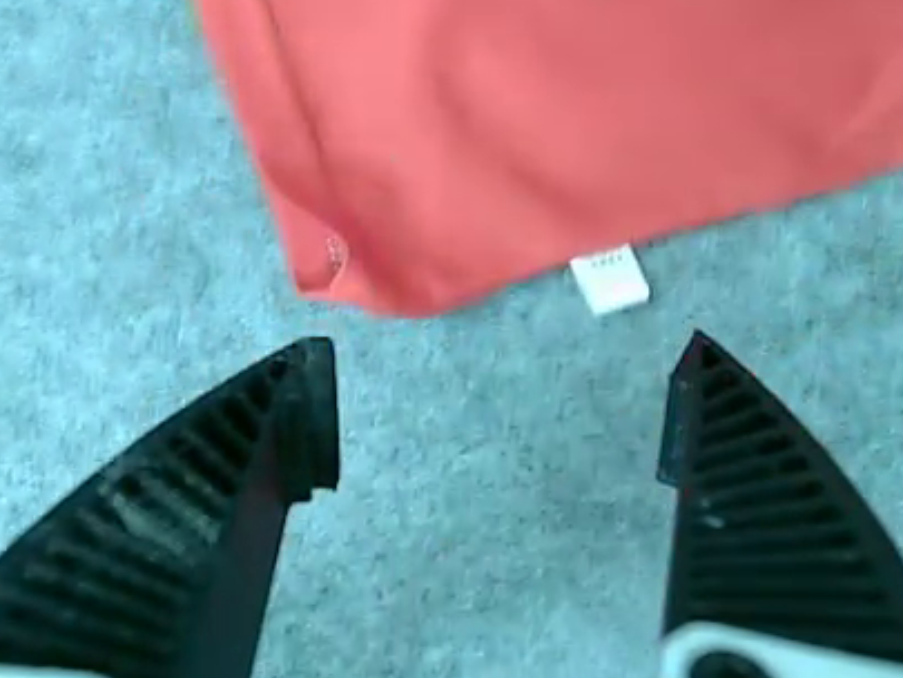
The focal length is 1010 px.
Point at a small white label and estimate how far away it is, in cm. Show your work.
Pixel: (609, 279)
Endpoints: (577, 292), (643, 270)
Size in pixels = √((643 − 577)² + (292 − 270)²) = 70 px
Real size ≈ 1.7 cm
Depth = focal length × real size / size in pixels = 1010 × 1.7 / 70 = 24.5 cm
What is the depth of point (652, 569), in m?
0.28
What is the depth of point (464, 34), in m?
0.24
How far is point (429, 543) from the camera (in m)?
0.27
